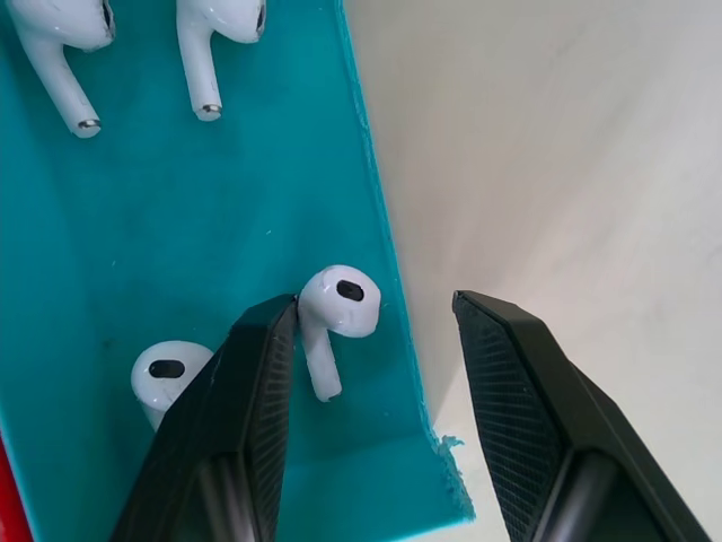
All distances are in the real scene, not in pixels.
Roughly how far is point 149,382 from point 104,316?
2.4 cm

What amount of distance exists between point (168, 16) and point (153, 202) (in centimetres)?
4.3

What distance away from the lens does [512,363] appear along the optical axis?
0.071m

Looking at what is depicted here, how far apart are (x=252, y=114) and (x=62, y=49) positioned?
4.3cm

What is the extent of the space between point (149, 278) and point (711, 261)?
0.154 meters

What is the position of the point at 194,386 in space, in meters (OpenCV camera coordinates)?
(-0.024, 0.018, 0.067)

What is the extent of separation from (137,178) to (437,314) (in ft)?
0.268

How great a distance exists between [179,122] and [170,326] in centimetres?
5.0

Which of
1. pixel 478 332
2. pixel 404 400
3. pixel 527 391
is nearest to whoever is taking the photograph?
pixel 527 391

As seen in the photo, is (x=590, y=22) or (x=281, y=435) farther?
(x=590, y=22)

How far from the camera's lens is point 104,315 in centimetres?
10.7

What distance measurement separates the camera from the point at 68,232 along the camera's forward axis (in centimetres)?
10.5

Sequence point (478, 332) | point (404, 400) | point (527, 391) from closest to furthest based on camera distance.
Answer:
point (527, 391)
point (478, 332)
point (404, 400)

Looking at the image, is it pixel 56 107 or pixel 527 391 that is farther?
pixel 56 107

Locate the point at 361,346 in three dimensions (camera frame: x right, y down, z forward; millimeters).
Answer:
(2, 20, 113)

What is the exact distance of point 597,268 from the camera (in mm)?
121

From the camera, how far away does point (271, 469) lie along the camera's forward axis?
0.227 ft

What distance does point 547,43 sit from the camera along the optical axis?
117 mm

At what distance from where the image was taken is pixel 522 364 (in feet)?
0.221

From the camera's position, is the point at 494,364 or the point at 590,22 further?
the point at 590,22

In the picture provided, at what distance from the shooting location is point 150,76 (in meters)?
0.105

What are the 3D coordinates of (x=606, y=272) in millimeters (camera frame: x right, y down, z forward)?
(70, 1, 121)

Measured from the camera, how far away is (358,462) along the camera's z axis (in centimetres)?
11.2
